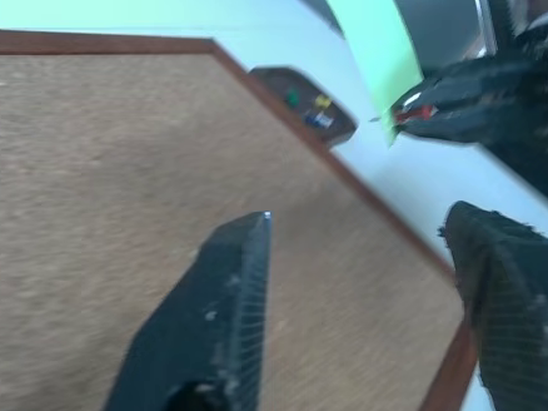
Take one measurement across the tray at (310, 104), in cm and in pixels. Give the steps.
True span ≈ 9.3 cm
Edges: (269, 67), (348, 138)
Span in pixels = √((348 - 269)² + (138 - 67)²) = 106 px
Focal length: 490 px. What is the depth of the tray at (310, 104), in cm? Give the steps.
Distance from the camera = focal length · true span / span in pixels = 490 · 9.3 / 106 = 43.0 cm
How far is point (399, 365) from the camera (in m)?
0.237
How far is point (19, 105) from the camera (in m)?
0.222
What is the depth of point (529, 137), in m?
0.223
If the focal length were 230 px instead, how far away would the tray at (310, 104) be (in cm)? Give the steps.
Distance from the camera = focal length · true span / span in pixels = 230 · 9.3 / 106 = 20.2 cm
